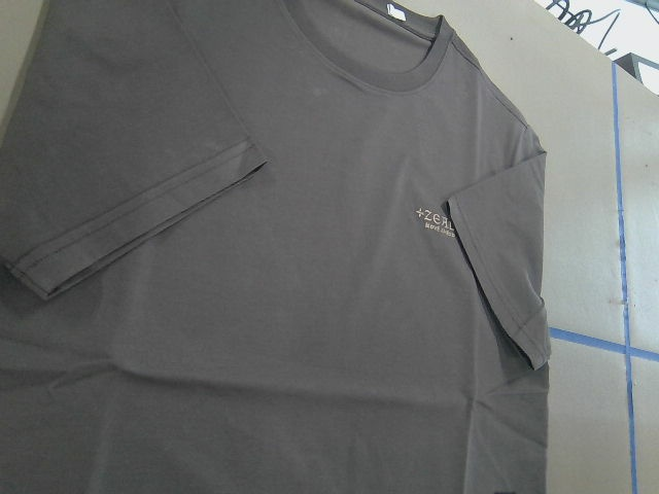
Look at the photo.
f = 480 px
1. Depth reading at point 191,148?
32 cm
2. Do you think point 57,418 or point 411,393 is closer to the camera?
point 57,418
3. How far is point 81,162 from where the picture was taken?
28 cm
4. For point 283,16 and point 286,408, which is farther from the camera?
point 283,16
